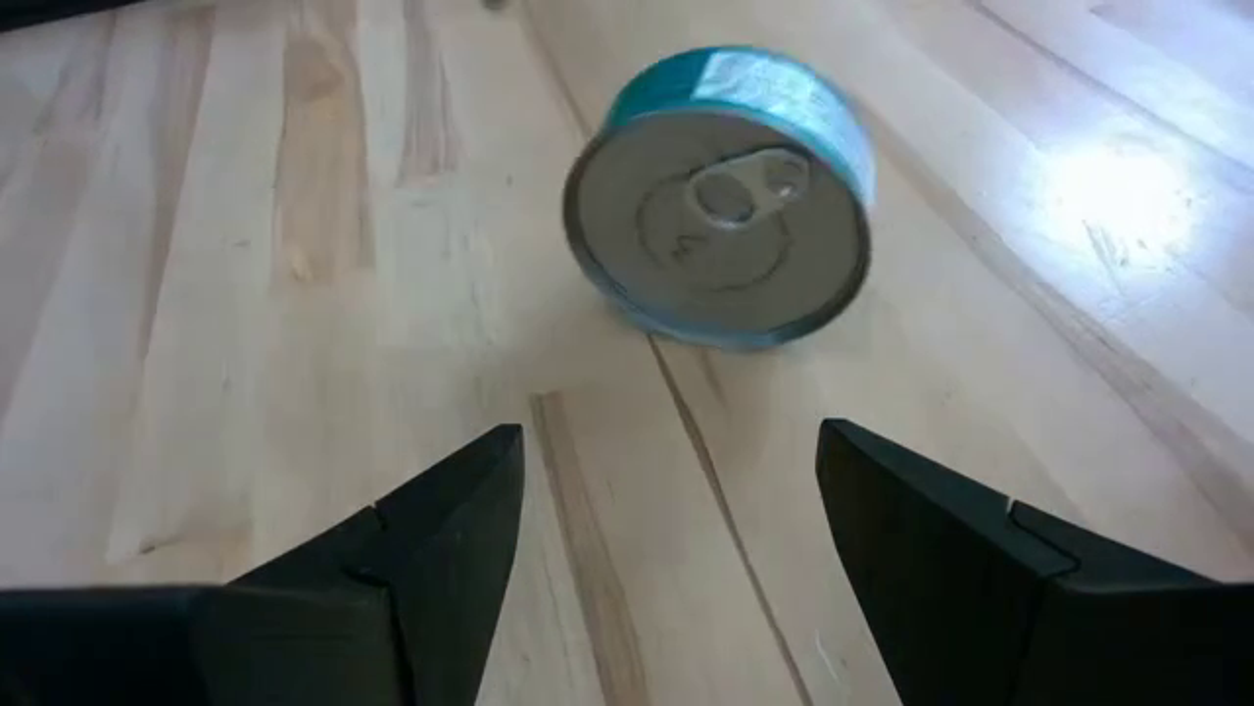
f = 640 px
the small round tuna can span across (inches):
3.2
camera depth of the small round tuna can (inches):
6.3
